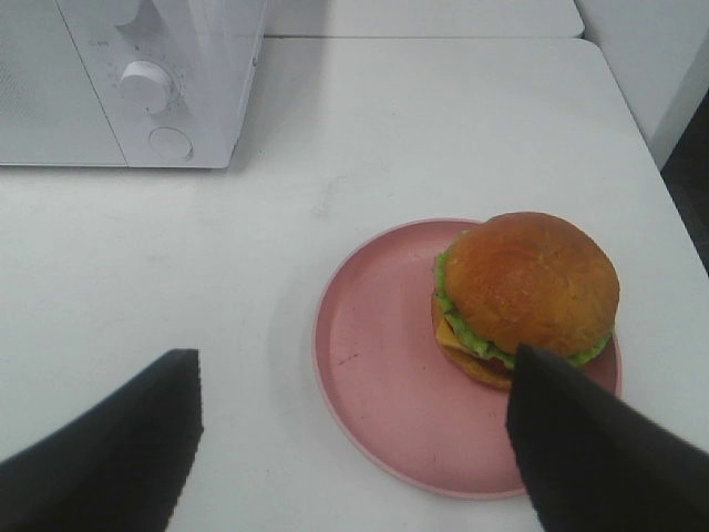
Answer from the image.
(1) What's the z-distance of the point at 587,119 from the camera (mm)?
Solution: The depth is 581 millimeters.
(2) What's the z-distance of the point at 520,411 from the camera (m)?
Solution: It's roughly 0.115 meters from the lens.
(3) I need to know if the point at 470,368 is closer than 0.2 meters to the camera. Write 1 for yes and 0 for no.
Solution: 0
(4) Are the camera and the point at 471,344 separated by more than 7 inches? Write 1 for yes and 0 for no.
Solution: 1
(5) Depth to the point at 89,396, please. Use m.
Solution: The depth is 0.388 meters.
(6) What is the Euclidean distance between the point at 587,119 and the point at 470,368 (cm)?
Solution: I'd say 33.9 centimeters.
